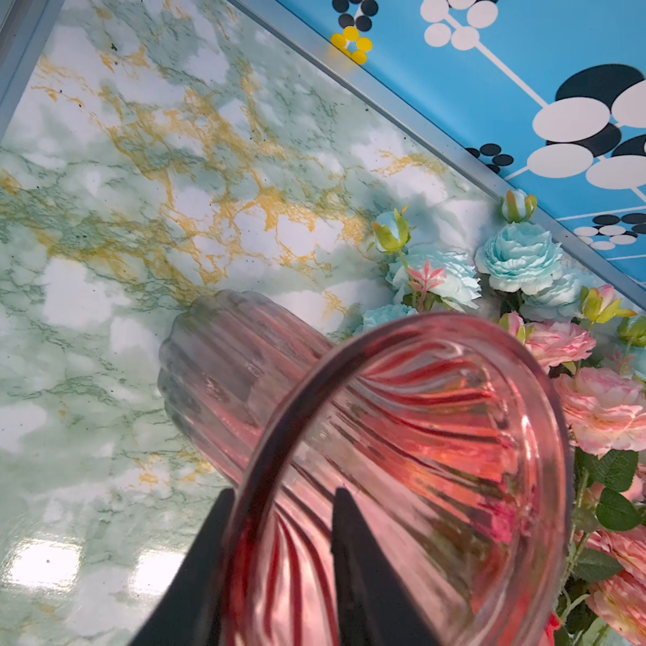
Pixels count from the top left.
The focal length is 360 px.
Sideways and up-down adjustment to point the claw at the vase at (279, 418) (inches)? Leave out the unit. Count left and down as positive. (0.0, -1.5)
